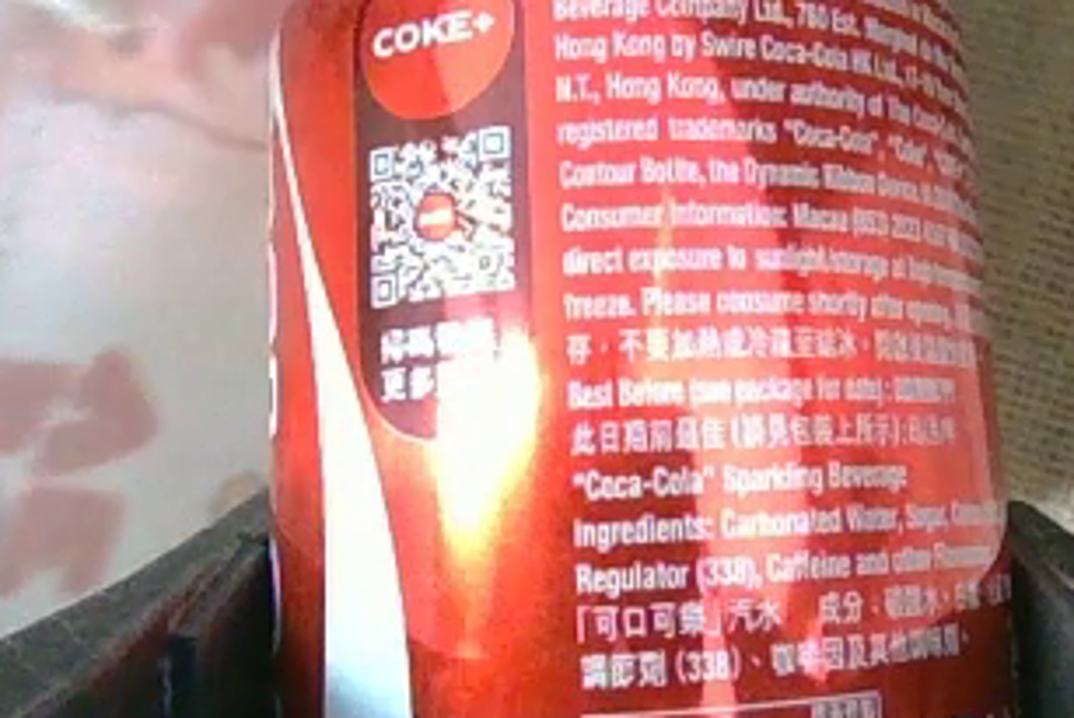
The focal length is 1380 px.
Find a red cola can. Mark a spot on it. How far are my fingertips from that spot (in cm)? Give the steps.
Where the fingertips would meet: at (700, 510), depth ≈ 14.9 cm
Red cola can: at (683, 646), depth ≈ 9.3 cm
Forward = object depth - fingertip depth = 9.3 - 14.9 = -5.6 cm
Right of the fingertips ≈ 0.0 cm
Down from the fingertips ≈ 0.3 cm
Straight-line distance = sqrt(forward^2 + right^2 + down^2) = sqrt((-5.6)^2 + 0.0^2 + 0.3^2) = 5.6 cm
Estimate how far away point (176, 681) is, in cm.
9.6
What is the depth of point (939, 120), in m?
0.117
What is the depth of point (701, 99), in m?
0.101
